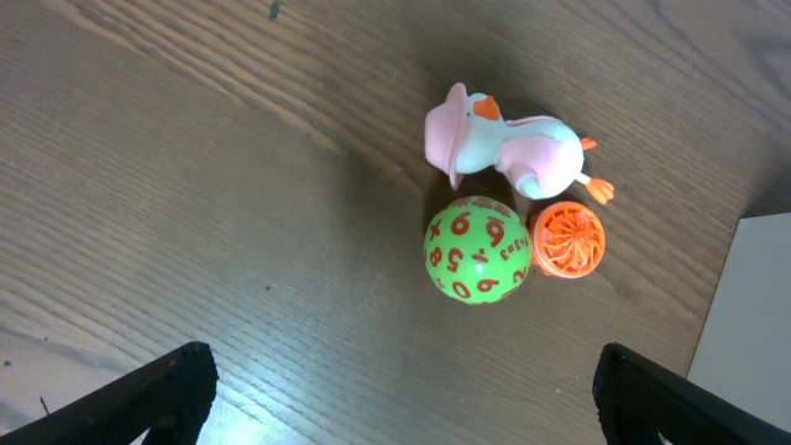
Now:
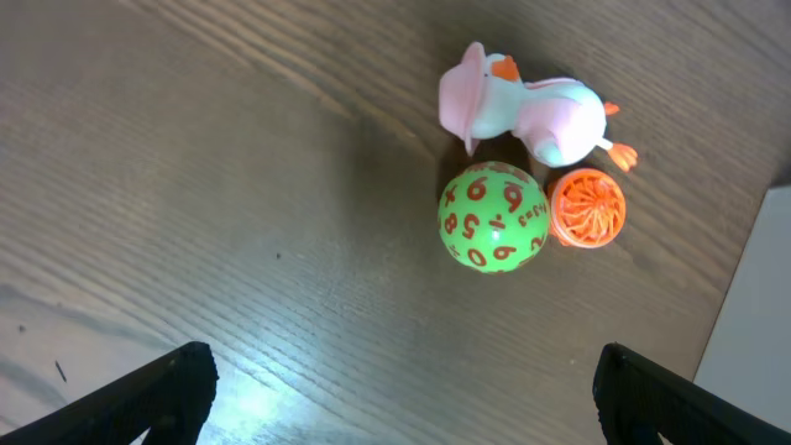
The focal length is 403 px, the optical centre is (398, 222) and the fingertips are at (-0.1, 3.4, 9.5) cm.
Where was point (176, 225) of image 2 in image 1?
[167, 258]
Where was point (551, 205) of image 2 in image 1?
[534, 237]
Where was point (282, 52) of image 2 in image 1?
[274, 90]
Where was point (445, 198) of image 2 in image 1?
[430, 232]
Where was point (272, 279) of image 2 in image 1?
[262, 311]
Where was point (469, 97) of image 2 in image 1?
[453, 135]
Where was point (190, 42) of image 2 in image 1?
[185, 81]
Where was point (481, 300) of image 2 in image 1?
[466, 331]
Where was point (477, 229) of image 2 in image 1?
[461, 262]
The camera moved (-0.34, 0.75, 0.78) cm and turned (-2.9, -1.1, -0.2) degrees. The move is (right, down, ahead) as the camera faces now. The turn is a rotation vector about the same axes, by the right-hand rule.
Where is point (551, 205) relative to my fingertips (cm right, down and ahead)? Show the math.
Same point in image 1: (534, 237)
Lens distortion: small
Corrected for the turn = (534, 237) rotated by (2.9, 1.1, 0.2) degrees = (543, 217)
Disparity in y = 217 - 205 = 12 px
Pixels from centre = 217 - 222 = -5 px
Depth = (focal length · move down - pixels from centre · move ahead) / disparity = (403 · 0.75 - (-5) · 0.78) / 12 = (302.25 - (-3.9)) / 12 = 306.15 / 12 = 25.5 cm
Right of the camera = (x - centre x) · depth / focal length = (551 - 398) · 25.5 / 403 = 9.7 cm
Down from the camera = (y - centre y) · depth / focal length = (205 - 222) · 25.5 / 403 = -1.1 cm
Offset = (right, down, depth) - fingertips = (9.7, -1.1, 25.5) - (-0.1, 3.4, 9.5) = (9.8, -4.5, 16.0) cm
Between the fingers? no
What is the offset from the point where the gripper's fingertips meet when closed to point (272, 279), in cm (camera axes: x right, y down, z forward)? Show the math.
Same point in image 1: (262, 311)
Lens distortion: small
Corrected for the turn = (262, 311) rotated by (2.9, 1.1, 0.2) degrees = (272, 289)
Disparity in y = 289 - 279 = 10 px
Pixels from centre = 289 - 222 = 67 px
Depth = (focal length · move down - pixels from centre · move ahead) / disparity = (403 · 0.75 - 67 · 0.78) / 10 = (302.25 - 52.26) / 10 = 249.99 / 10 = 25.0 cm
Right of the camera = (x - centre x) · depth / focal length = (272 - 398) · 25.0 / 403 = -7.8 cm
Down from the camera = (y - centre y) · depth / focal length = (279 - 222) · 25.0 / 403 = 3.5 cm
Offset = (right, down, depth) - fingertips = (-7.8, 3.5, 25.0) - (-0.1, 3.4, 9.5) = (-7.7, 0.1, 15.5) cm
Between the fingers? no
